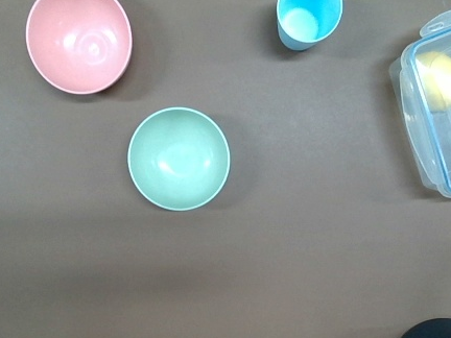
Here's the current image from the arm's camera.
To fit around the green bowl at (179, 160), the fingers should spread 14.0 cm.
